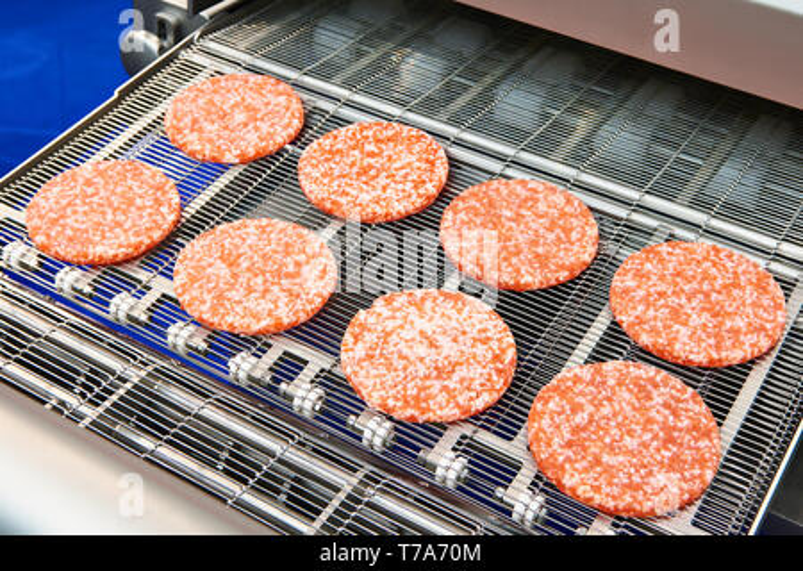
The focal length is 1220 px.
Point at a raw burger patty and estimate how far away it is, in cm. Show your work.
Pixel: (625, 438)
Opposite edges: (530, 413), (718, 464)
Size in pixels = √((718 - 530)² + (464 - 413)²) = 195 px
Physical size ≈ 10.8 cm
Depth = focal length × physical size / size in pixels = 1220 × 10.8 / 195 = 67.6 cm
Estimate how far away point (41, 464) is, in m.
0.605
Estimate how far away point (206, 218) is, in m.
0.822
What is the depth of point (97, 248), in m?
0.772
